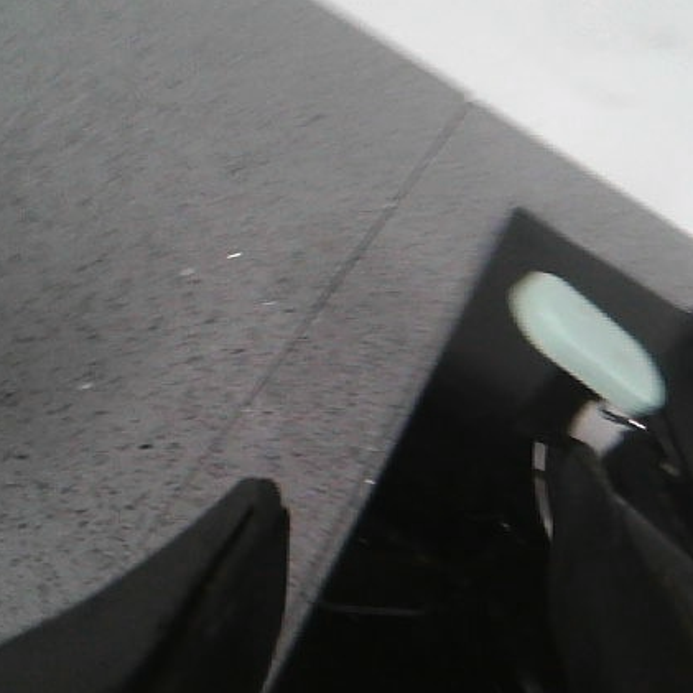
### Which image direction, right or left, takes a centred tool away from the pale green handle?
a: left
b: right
a

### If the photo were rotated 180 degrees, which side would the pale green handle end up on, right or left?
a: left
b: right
a

